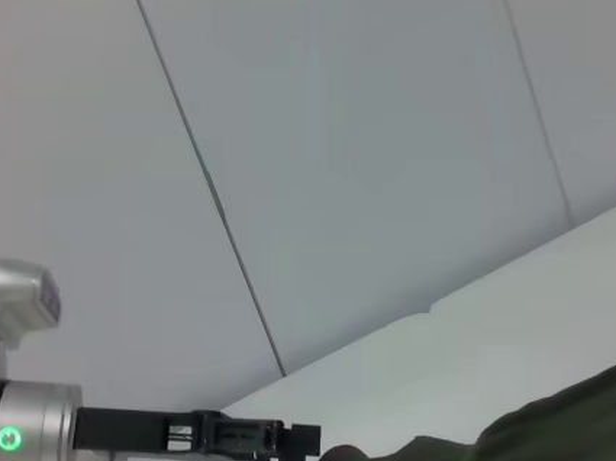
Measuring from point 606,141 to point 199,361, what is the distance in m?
0.533

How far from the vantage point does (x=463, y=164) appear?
3.164ft

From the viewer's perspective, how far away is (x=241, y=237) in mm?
883

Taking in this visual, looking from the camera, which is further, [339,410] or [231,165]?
[231,165]

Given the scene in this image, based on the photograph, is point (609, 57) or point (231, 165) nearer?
point (231, 165)

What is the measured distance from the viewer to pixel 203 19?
84.8 cm

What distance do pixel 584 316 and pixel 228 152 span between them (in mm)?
368

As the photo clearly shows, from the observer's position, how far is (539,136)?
0.996 meters

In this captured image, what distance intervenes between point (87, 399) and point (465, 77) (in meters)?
0.516

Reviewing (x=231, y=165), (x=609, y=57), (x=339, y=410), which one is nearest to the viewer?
(x=339, y=410)

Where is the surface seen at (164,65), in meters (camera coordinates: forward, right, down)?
(0.841, -0.137, -0.158)

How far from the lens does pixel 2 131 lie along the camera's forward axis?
0.793 meters

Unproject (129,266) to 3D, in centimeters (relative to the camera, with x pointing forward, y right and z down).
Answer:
(84.5, -17.2, 3.4)

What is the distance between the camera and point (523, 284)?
882 mm

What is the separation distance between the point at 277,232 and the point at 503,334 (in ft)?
0.825

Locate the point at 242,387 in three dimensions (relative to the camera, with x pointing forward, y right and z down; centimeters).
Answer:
(89.2, -6.6, 16.0)

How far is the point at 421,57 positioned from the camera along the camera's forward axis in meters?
0.933

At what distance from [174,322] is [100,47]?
0.895 ft

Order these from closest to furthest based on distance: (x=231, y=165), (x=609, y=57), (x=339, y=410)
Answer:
(x=339, y=410) < (x=231, y=165) < (x=609, y=57)

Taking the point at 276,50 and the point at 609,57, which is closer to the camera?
the point at 276,50

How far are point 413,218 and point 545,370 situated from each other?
30.2cm

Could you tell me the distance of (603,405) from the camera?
0.584 meters

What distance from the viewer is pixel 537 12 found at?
978 millimetres
